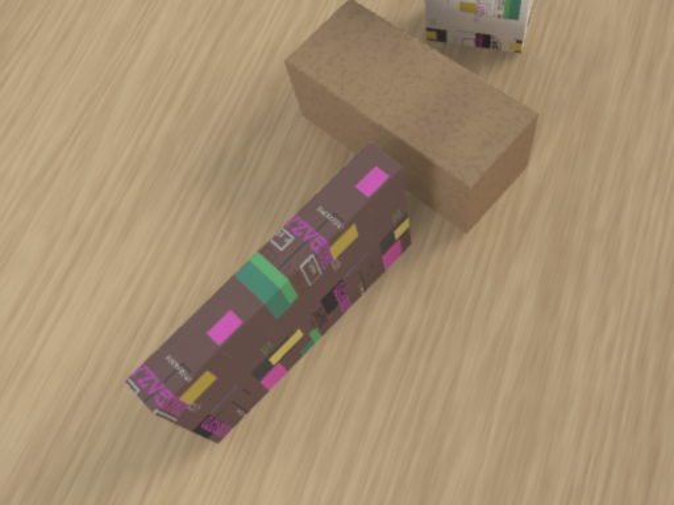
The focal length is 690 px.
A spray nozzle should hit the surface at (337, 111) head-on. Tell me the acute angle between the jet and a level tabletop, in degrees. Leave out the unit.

0

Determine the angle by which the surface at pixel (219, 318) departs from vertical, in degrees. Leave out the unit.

90

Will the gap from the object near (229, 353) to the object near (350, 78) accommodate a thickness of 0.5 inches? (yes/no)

Yes

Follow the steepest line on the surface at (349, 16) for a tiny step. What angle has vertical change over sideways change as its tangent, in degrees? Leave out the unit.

0

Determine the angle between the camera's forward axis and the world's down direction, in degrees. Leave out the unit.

24

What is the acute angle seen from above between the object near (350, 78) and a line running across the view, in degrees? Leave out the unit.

43

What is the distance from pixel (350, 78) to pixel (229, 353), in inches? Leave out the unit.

5.7

